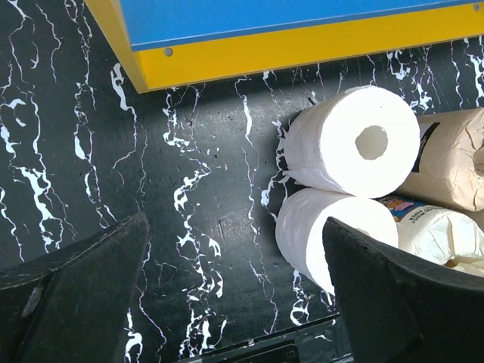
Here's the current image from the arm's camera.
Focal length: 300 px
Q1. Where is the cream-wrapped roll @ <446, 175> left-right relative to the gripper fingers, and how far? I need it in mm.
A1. Right 216 mm.

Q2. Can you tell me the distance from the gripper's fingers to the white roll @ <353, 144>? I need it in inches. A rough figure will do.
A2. Approximately 7 in.

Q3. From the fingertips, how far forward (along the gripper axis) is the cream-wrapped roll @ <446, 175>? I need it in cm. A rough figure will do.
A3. Approximately 12 cm.

